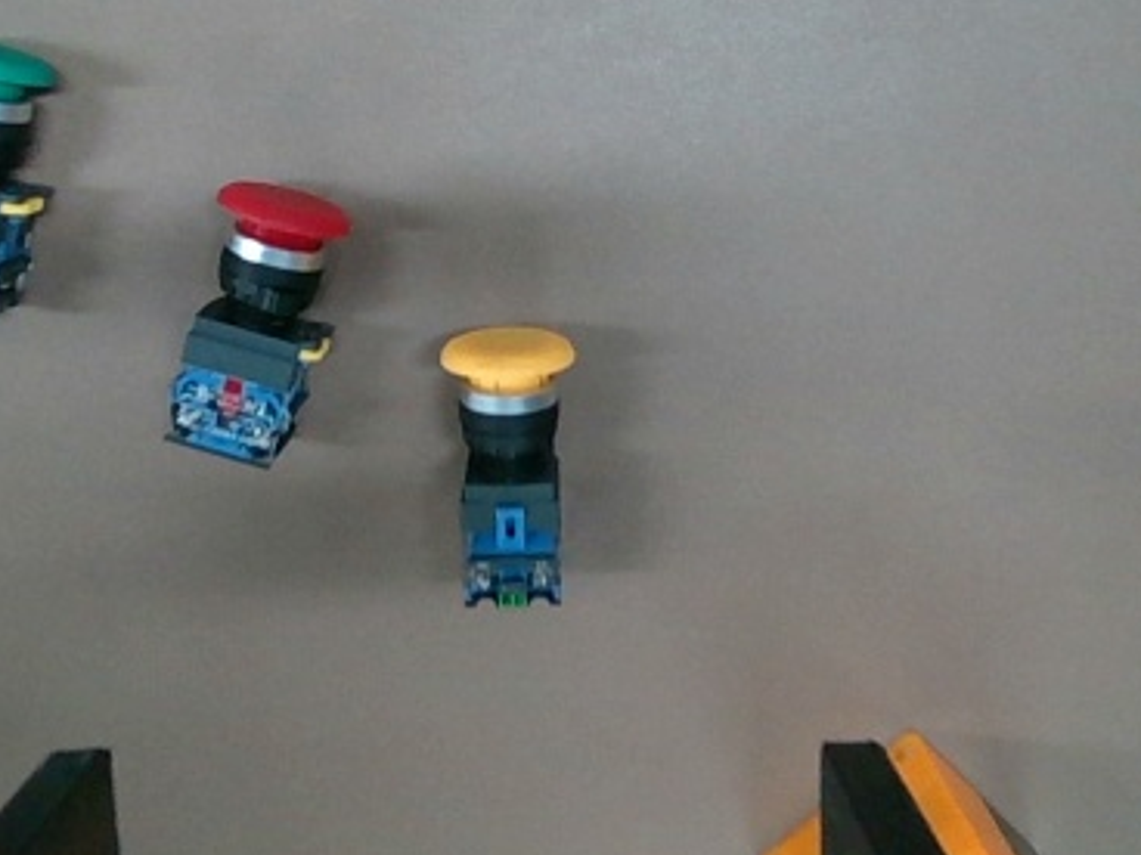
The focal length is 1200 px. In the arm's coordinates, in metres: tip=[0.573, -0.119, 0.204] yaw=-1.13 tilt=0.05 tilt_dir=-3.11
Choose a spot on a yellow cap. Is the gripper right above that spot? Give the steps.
Yellow cap: pixel (510, 357)
Going straight down, the gripper lands at: (515, 434)
Offset right in the picture ≈ -0.002 m
Offset up in the picture ≈ 0.022 m
Picture right, in the arm's axes = (cos(yaw), sin(yaw)) = (cos(-1.13), sin(-1.13)) = (0.427, -0.904)
Picture up, in the arm's axes = (-sin(yaw), cos(yaw)) = (0.904, 0.427)
Move = offset right × picture right + offset up × picture up = -0.002 × (0.427, -0.904) + 0.022 × (0.904, 0.427) = (0.019, 0.011) m
New position = tip + move = (0.573, -0.119) + (0.019, 0.011) = (0.592, -0.108) m
Distance to move = √(0.019² + 0.011²) = 0.022 m
Lined up (within 0.02 m)? 0.022 ≥ 0.02, so no
